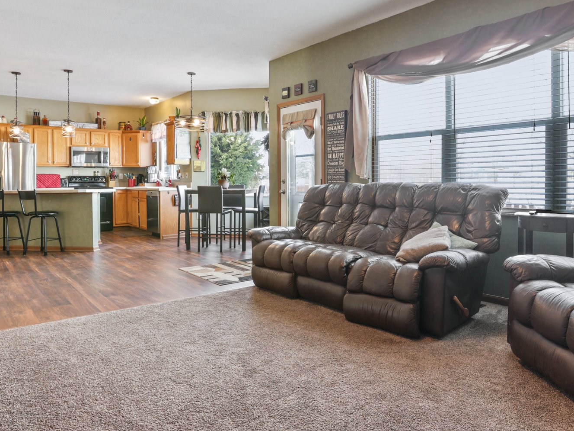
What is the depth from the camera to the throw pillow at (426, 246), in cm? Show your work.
Opposite edges: (395, 255), (450, 232)
True span across the line of sight ≈ 40.2 cm
Span in the image = √((450 − 395)² + (255 − 232)²) = 60 px
Focal length ≈ 460 px
Depth = focal length × true span ÷ span in the image = 460 × 40.2 ÷ 60 = 308.2 cm
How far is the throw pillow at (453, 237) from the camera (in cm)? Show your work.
Opposite edges: (430, 226), (472, 249)
True span across the line of sight ≈ 33.6 cm
Span in the image = √((472 − 430)² + (249 − 226)²) = 48 px
Depth = focal length × true span ÷ span in the image = 460 × 33.6 ÷ 48 = 322.0 cm
